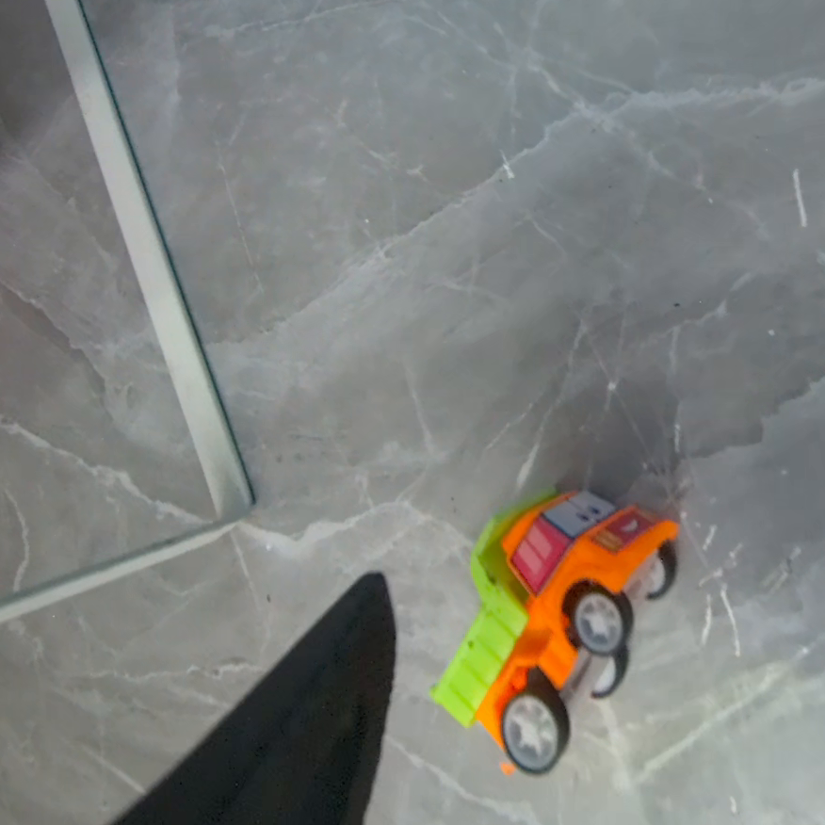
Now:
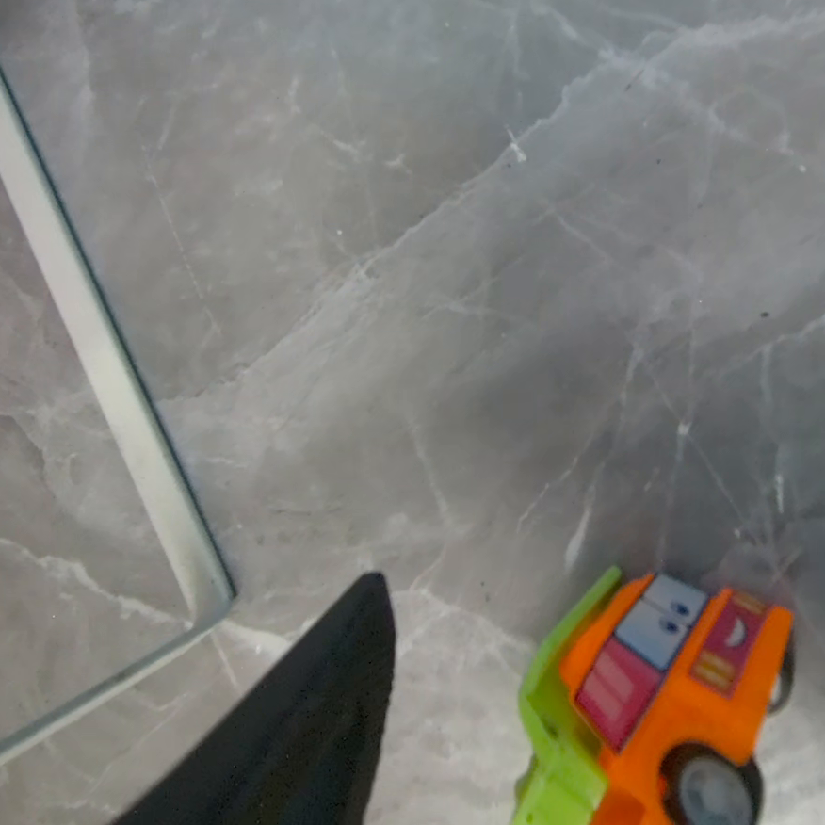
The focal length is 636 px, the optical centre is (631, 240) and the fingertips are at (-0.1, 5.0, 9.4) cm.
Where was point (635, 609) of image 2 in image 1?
[560, 504]
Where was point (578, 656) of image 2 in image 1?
[516, 531]
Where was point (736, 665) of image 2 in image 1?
[625, 540]
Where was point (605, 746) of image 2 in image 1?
[528, 591]
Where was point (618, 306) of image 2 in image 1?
[572, 292]
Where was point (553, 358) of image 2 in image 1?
[521, 327]
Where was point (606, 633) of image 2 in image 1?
[537, 514]
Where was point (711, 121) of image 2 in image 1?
[650, 161]
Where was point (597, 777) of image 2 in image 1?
[521, 613]
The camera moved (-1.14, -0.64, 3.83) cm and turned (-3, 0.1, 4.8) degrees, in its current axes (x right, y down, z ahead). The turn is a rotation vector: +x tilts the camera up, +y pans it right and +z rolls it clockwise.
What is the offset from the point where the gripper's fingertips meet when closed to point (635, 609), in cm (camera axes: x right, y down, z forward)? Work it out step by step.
Match in image 1: (560, 504)
Lens distortion: small
Corrected for the turn = (560, 504) rotated by (3, -0.1, -4.8) degrees = (581, 471)
Disparity in y = 471 − 609 = -138 px
Pixels from centre = 471 − 240 = 231 px
Depth = (focal length × move down − pixels from centre × move ahead) / disparity = (636 × (-0.64) − 231 × 3.83) / (-138) = (-407.04 − 884.73) / (-138) = -1291.77 / (-138) = 9.4 cm
Right of the camera ≈ 0.1 cm
Down from the camera ≈ 5.1 cm
From the fingertips = (right, down, depth) − fingertips = (0.1, 5.1, 9.4) − (-0.1, 5.0, 9.4) = (0.2, 0.1, 0.0) cm
Between the fingers? yes
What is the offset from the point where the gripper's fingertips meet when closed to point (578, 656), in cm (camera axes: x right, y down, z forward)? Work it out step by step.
Match in image 1: (516, 531)
Lens distortion: small
Corrected for the turn = (516, 531) rotated by (3, -0.1, -4.8) degrees = (540, 500)
Disparity in y = 500 − 656 = -156 px
Pixels from centre = 500 − 240 = 260 px
Depth = (focal length × move down − pixels from centre × move ahead) / disparity = (636 × (-0.64) − 260 × 3.83) / (-156) = (-407.04 − 995.8) / (-156) = -1402.84 / (-156) = 9.0 cm
Right of the camera ≈ -0.7 cm
Down from the camera ≈ 5.5 cm
From the fingertips = (right, down, depth) − fingertips = (-0.7, 5.5, 9.0) − (-0.1, 5.0, 9.4) = (-0.6, 0.5, -0.4) cm
Between the fingers? yes
